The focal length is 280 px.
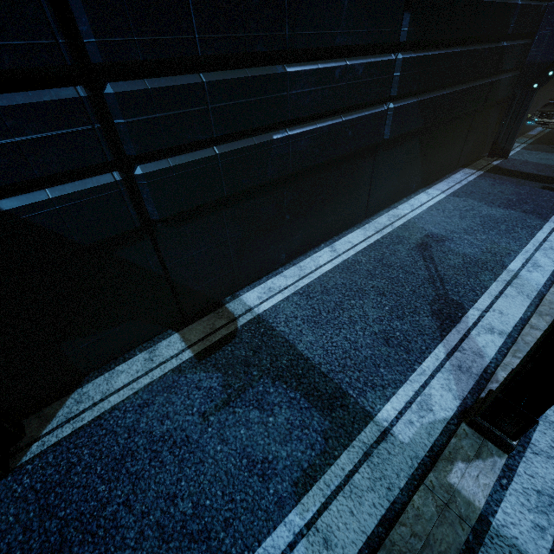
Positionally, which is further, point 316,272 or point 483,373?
point 316,272

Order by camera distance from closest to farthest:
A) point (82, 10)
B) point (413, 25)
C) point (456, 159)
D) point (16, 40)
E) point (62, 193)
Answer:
1. point (16, 40)
2. point (82, 10)
3. point (62, 193)
4. point (413, 25)
5. point (456, 159)

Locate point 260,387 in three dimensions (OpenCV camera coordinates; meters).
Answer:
(-0.27, 1.79, 4.48)

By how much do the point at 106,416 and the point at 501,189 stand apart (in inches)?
510

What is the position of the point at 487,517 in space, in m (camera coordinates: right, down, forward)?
(2.38, 2.71, 3.13)

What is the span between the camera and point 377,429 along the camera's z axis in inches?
153

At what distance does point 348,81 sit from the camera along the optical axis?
5.34 metres

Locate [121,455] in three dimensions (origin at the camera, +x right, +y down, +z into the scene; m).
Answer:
(-2.15, 2.47, 3.82)

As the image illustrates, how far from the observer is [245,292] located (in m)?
6.32

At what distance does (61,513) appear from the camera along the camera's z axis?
132 inches

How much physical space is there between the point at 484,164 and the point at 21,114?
14.7 m

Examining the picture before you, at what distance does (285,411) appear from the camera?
416 cm

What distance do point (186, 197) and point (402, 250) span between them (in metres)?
5.52

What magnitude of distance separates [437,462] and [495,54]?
11.6 meters

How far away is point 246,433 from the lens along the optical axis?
396cm

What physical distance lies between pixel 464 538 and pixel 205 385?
3706mm

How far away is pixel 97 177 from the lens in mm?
3504

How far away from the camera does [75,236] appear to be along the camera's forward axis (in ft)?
11.8

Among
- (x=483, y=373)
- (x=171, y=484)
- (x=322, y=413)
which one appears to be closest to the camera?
(x=171, y=484)

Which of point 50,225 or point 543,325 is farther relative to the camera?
point 543,325

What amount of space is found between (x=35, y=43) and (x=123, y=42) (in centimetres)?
81

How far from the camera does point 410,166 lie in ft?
29.0

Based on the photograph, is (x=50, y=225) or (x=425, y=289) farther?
(x=425, y=289)
